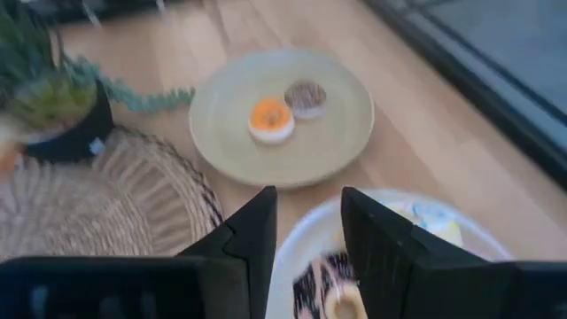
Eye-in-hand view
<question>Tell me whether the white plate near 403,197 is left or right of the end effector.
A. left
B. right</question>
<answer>B</answer>
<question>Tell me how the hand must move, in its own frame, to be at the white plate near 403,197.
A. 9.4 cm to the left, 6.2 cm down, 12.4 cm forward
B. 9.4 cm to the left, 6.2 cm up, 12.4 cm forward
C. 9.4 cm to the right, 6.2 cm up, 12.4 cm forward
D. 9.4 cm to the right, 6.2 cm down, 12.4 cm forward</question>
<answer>D</answer>
